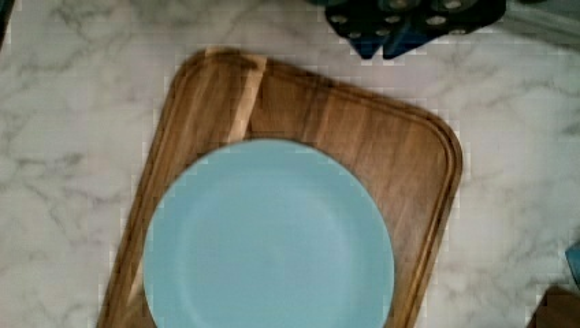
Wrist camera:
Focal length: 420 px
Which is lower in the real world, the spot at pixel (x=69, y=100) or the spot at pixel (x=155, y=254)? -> The spot at pixel (x=69, y=100).
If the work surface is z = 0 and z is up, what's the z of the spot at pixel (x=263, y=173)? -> 26 millimetres.
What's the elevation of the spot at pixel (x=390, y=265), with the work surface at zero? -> 36 millimetres.
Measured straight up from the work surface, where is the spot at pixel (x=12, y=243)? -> 0 millimetres.
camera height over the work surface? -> 457 millimetres.
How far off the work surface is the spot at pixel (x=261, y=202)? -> 21 millimetres.
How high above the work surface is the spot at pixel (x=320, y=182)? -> 30 millimetres.
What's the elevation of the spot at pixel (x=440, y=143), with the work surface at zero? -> 15 millimetres.
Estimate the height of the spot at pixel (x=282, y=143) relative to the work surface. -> 35 millimetres.
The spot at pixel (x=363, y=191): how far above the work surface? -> 38 millimetres.
